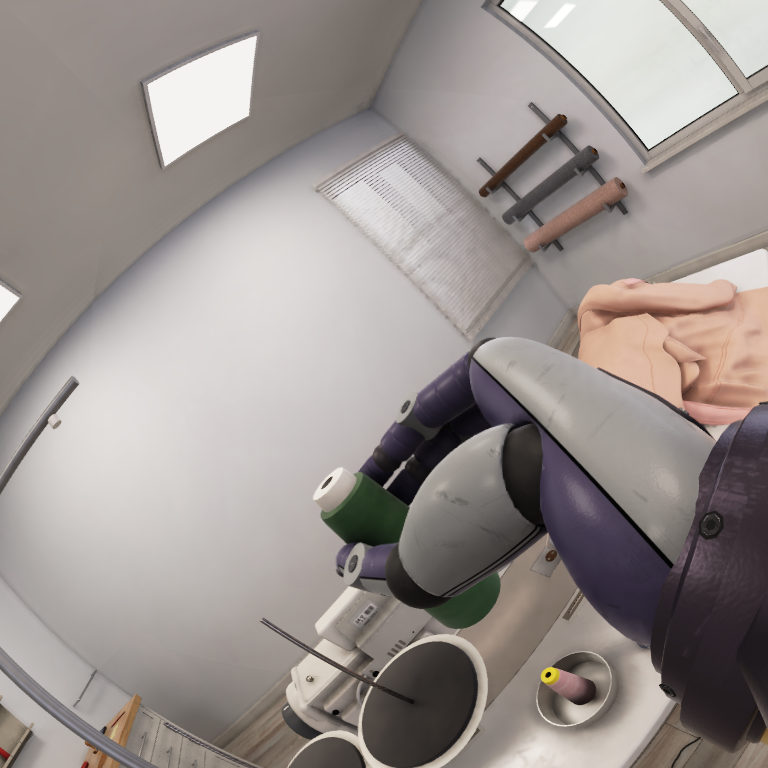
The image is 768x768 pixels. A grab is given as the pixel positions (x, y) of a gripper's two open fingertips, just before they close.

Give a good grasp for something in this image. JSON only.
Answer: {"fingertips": [[551, 698], [573, 665]]}

